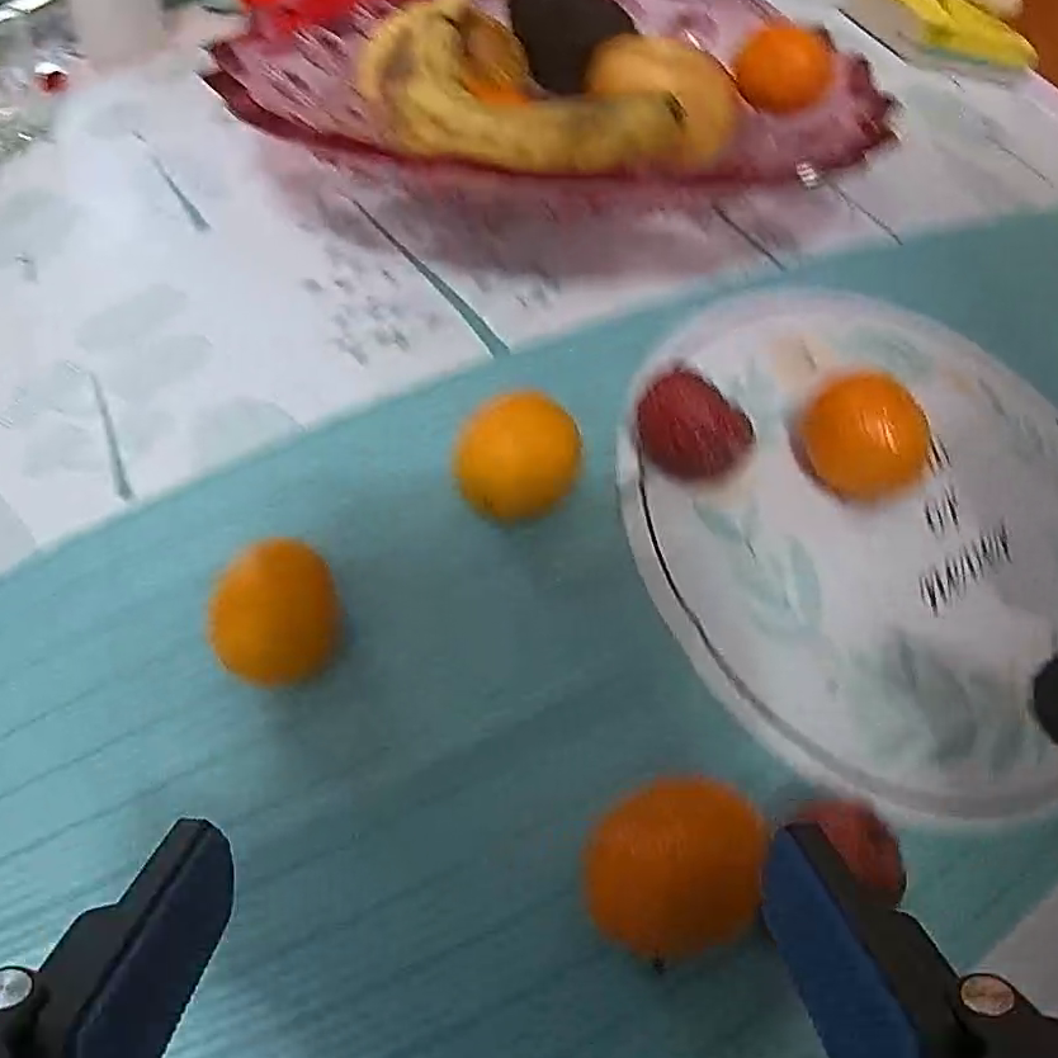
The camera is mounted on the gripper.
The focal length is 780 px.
### What's the grasp width for the small red fruit at (693, 431) in millimetres? Number only.
32

### If you stretched a string from the small red fruit at (693, 431) straight to the dark avocado at (558, 14), how long would it be in millimetres? Number only.
218

### Estimate how far from the lens the dark avocado at (558, 14) is. [millimetres] Number only.
256

